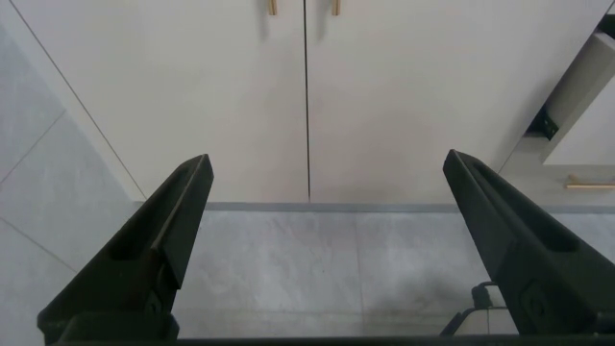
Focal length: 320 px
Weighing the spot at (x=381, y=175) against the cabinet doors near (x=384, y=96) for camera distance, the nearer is the cabinet doors near (x=384, y=96).
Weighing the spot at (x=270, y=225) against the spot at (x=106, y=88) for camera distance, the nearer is the spot at (x=106, y=88).
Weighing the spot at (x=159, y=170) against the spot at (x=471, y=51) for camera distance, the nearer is the spot at (x=471, y=51).
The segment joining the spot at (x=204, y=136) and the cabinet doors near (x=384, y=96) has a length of 32.3 cm.
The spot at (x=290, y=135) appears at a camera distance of 57.3 cm.
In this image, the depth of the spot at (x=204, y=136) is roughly 57.1 cm.
